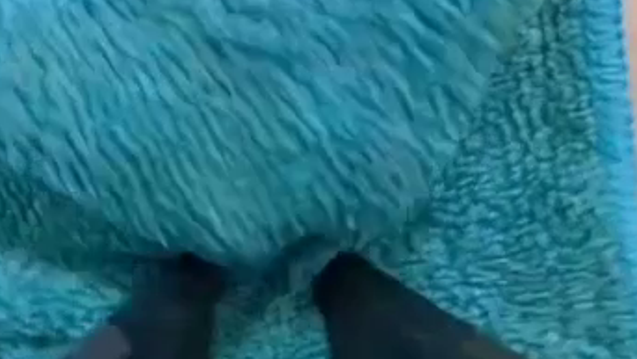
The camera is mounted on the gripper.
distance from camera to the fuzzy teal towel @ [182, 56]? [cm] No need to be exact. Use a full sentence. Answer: Along the camera's viewing axis, the fuzzy teal towel @ [182, 56] is 10 centimeters out.
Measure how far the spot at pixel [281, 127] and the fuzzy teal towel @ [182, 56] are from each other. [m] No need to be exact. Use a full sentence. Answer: The actual distance between the spot at pixel [281, 127] and the fuzzy teal towel @ [182, 56] is close to 0.02 meters.
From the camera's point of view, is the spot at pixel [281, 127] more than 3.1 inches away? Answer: Yes
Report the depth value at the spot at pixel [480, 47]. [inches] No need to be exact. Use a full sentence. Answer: In this image, the depth of the spot at pixel [480, 47] is roughly 4 inches.
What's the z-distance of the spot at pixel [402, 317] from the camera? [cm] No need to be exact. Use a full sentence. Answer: Measured from the camera, the spot at pixel [402, 317] is 8 centimeters away.
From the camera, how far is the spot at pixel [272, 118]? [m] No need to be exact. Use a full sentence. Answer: The spot at pixel [272, 118] lies at roughly 0.10 meters from the camera.
